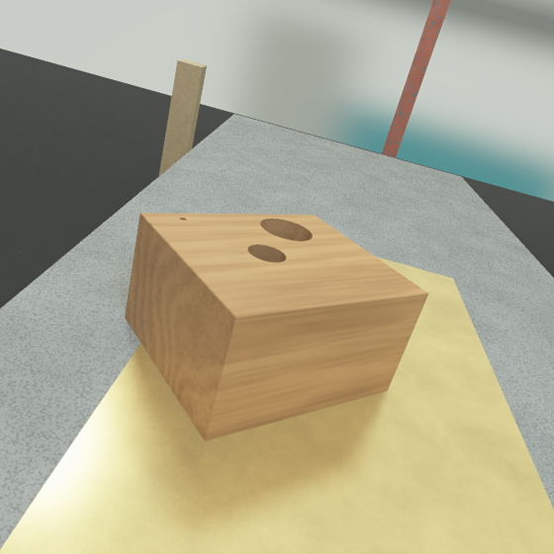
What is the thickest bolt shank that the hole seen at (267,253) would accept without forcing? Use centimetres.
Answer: Around 2.4 cm.
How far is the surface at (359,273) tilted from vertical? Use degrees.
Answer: Around 90 degrees.
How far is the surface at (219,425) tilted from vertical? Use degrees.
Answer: Around 0 degrees.
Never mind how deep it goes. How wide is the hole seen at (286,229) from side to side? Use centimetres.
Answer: Around 3.7 cm.
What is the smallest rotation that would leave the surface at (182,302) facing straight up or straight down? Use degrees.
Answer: Around 90 degrees.
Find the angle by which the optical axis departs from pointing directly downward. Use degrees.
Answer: Around 65 degrees.
